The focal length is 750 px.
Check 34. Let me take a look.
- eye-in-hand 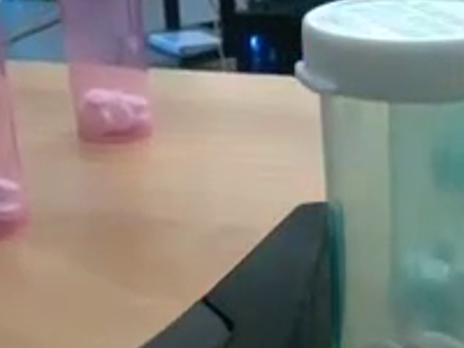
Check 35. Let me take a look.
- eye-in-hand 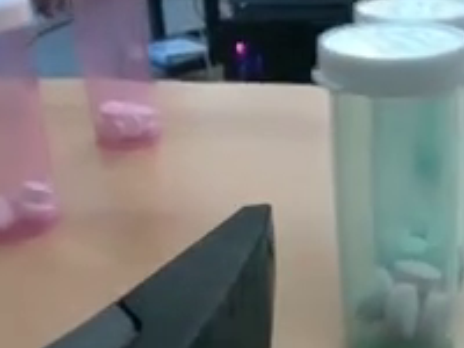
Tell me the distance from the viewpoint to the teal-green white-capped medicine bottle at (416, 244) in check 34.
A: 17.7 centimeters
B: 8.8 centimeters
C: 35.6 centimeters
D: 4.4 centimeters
B
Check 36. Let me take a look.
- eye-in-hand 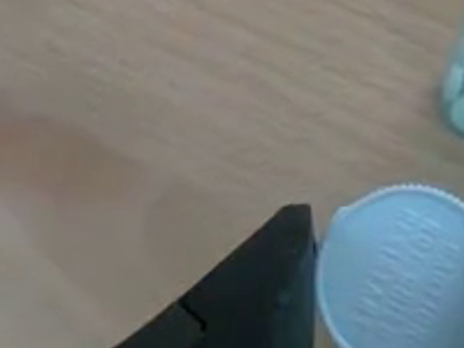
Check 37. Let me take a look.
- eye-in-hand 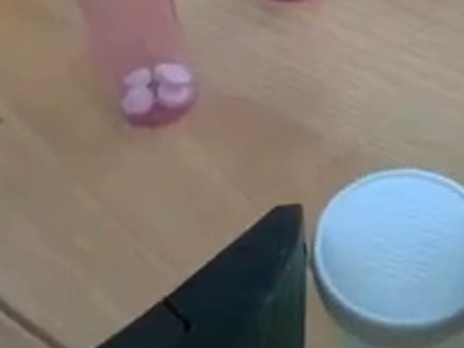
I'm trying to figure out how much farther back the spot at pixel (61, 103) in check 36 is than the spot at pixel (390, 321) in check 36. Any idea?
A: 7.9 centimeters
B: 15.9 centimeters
A
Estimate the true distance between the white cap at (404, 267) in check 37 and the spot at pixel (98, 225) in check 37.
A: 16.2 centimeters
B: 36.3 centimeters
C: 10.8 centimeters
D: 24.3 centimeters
C
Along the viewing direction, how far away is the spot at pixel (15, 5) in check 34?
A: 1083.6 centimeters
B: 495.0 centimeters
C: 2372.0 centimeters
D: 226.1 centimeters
B
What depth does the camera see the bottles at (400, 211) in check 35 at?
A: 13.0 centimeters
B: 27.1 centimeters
A
